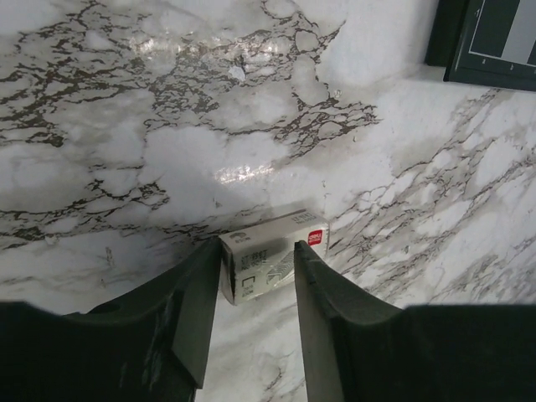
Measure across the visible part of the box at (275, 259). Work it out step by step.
Actual size: about 3.3 cm
Edges: (264, 223), (283, 285)
Size in the image = sqrt((283 - 264)^2 + (285 - 223)^2) = 65 px
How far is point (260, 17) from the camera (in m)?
0.12
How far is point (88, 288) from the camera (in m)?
0.13
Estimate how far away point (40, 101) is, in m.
0.10
